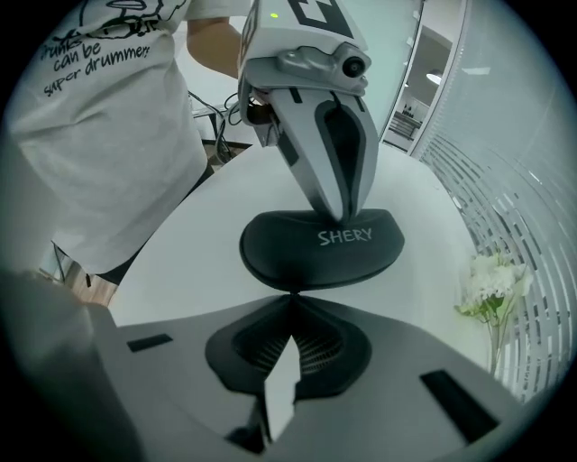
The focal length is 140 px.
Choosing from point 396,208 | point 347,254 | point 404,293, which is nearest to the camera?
point 347,254

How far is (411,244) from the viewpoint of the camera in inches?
6.27

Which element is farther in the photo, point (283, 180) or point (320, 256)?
point (283, 180)

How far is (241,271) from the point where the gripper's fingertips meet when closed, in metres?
0.05

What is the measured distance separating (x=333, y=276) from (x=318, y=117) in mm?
106

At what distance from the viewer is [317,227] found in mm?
97

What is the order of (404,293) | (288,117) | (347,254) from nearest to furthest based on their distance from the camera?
(288,117) < (347,254) < (404,293)

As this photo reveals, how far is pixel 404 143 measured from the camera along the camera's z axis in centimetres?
122.3

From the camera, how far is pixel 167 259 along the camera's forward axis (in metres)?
0.13

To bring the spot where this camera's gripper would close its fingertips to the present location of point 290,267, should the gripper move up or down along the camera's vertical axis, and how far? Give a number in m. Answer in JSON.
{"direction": "up", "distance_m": 0.028}

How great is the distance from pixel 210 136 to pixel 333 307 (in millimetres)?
2577

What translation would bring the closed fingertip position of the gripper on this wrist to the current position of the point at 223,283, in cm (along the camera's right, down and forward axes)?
(-5.8, -0.1, 1.5)

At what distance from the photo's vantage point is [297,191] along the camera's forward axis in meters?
0.21

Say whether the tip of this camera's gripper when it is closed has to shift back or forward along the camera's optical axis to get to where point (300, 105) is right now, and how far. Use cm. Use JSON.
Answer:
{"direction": "back", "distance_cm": 3.9}

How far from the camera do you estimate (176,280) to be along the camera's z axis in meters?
0.12

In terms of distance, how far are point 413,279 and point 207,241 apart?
25.7 centimetres

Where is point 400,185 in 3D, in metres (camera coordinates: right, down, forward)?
(0.249, -0.101, 0.249)

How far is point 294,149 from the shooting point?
7.8 cm

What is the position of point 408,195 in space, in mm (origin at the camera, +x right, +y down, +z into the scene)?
(251, -74, 230)

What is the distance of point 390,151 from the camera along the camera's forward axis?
1.225 ft

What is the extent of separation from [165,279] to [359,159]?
22.1cm

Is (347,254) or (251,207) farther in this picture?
(251,207)

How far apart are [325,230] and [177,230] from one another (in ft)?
0.61

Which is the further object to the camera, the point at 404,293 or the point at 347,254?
the point at 404,293

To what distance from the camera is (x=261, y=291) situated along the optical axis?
0.12m

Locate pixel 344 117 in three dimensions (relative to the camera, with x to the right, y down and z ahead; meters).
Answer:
(0.043, -0.088, 0.085)

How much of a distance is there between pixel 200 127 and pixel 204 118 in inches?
7.23
